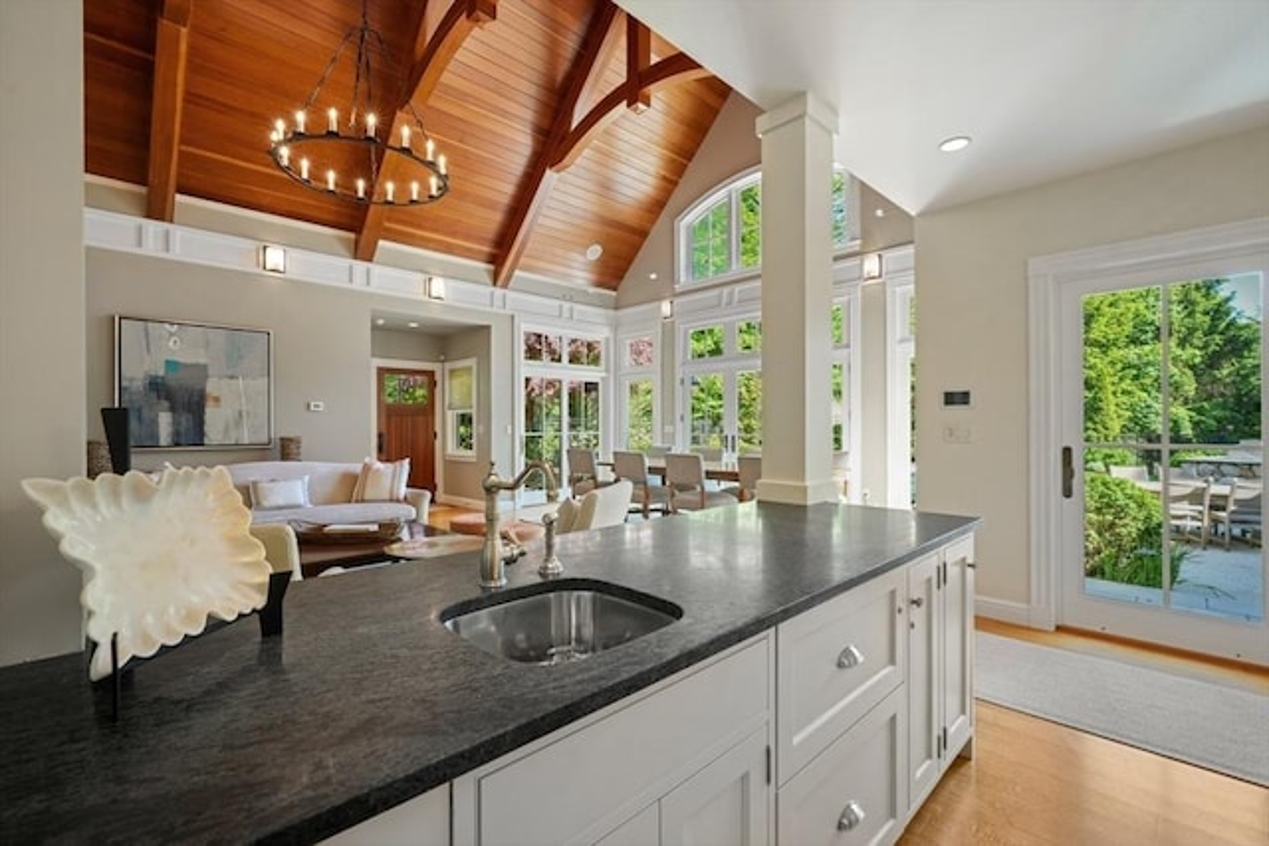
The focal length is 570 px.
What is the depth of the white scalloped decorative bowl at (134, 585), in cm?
73.0
